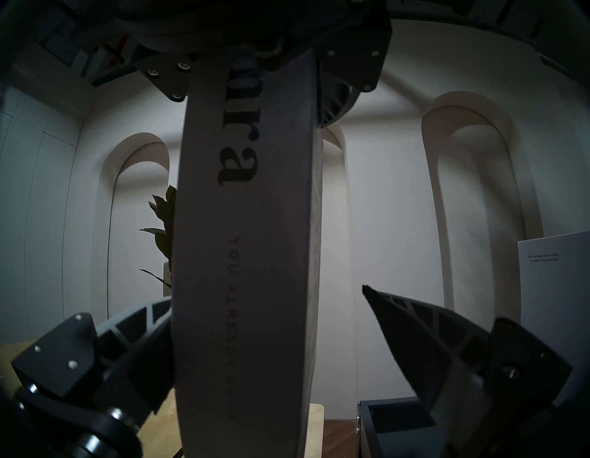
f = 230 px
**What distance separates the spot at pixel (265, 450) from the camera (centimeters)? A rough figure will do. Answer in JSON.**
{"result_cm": 7}

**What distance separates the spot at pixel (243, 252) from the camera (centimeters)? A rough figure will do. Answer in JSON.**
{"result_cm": 7}

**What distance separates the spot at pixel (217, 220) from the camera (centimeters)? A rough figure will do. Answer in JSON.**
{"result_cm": 7}

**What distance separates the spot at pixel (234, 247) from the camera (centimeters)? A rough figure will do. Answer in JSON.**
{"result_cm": 7}

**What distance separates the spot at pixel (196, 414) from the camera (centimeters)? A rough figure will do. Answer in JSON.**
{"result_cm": 7}

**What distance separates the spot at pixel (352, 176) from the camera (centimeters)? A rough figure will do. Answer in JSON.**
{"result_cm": 139}

